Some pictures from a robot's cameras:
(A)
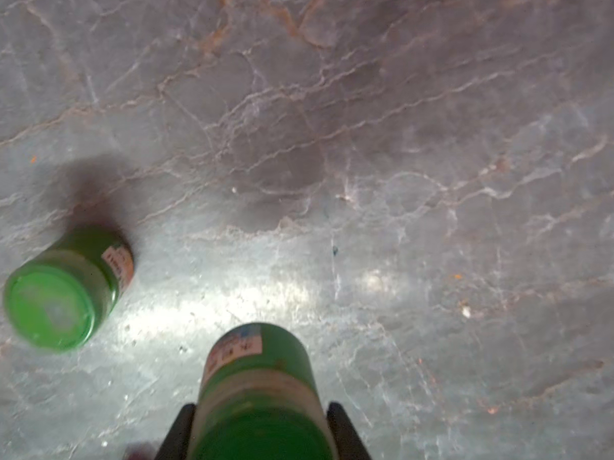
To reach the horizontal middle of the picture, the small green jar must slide right.
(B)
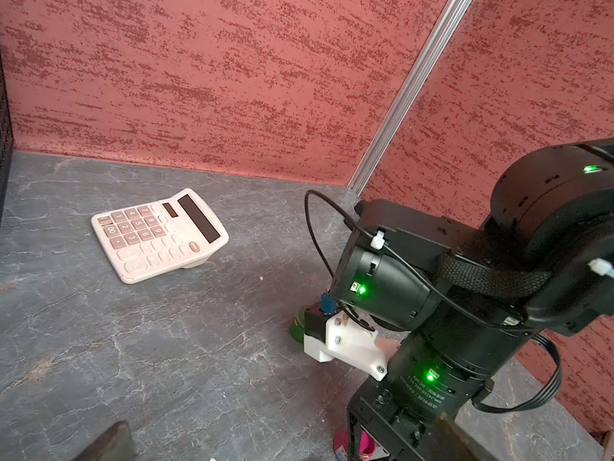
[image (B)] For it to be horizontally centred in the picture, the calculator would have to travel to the right.
